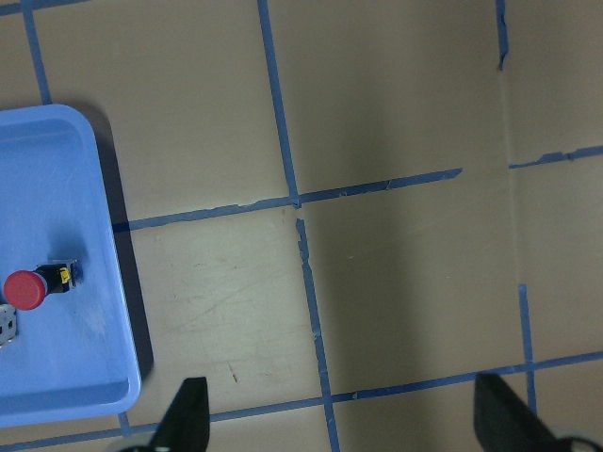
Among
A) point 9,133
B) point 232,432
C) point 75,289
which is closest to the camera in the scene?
point 9,133

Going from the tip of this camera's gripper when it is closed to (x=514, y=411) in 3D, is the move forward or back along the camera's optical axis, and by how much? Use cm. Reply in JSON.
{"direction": "back", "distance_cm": 4.2}

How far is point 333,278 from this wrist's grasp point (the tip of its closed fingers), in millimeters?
330

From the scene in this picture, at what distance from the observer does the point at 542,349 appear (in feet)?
1.67

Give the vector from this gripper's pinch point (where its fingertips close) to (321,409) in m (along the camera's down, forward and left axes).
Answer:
(0.158, 0.353, -0.007)

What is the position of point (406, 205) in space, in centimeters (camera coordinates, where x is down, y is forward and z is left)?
(-2.2, 48.0, -11.1)

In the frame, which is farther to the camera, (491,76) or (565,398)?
(565,398)

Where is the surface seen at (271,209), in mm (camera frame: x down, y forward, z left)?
(-17, 477, 37)

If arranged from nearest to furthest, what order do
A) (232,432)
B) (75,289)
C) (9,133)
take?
(9,133) < (75,289) < (232,432)

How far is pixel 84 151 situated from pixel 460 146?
15.39 inches

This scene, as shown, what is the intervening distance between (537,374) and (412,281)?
0.628ft

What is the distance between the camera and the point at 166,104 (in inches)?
18.05

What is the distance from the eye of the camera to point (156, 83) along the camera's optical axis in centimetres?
45.5

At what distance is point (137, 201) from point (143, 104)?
0.335 ft

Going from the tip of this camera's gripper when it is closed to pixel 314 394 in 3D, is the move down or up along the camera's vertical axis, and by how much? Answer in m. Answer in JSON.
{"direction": "down", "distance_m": 0.139}

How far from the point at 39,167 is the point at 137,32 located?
0.18 meters

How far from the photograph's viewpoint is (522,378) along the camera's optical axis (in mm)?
514

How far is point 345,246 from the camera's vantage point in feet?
1.59

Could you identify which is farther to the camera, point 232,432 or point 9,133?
point 232,432

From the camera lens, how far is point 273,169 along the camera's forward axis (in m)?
0.47

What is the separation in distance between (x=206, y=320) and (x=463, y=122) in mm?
357

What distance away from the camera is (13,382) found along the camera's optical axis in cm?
49.8

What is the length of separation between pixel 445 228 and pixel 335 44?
23.0cm

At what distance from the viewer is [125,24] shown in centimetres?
44.6

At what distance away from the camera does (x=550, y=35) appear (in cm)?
45.5

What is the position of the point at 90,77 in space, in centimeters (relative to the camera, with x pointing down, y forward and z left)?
(-15.4, 45.3, 22.3)
